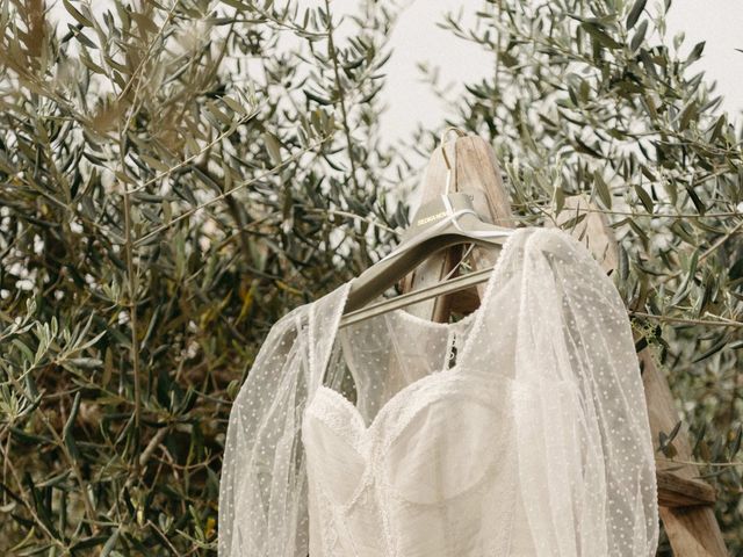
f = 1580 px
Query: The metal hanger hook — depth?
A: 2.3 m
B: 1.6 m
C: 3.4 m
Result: B
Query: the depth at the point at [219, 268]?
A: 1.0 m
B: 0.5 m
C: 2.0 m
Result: C
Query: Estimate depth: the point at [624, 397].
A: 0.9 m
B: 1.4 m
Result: B
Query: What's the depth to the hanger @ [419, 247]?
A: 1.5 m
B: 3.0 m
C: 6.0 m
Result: A
